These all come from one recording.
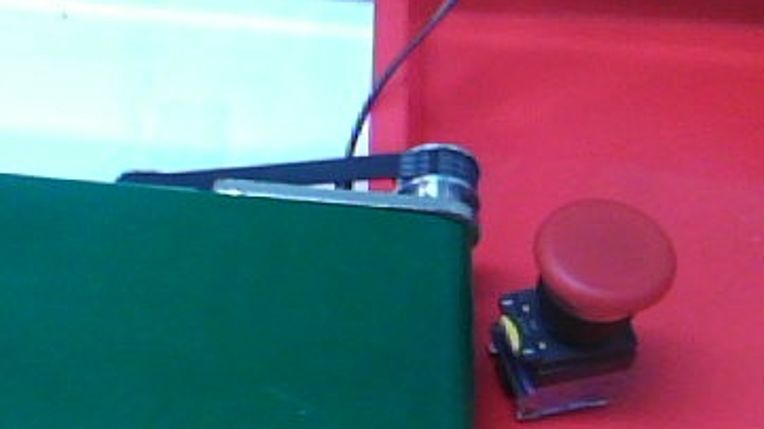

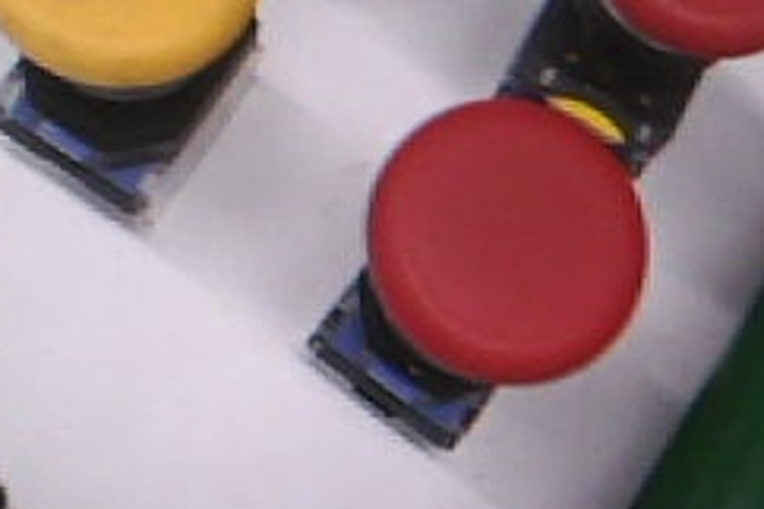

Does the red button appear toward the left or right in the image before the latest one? Right
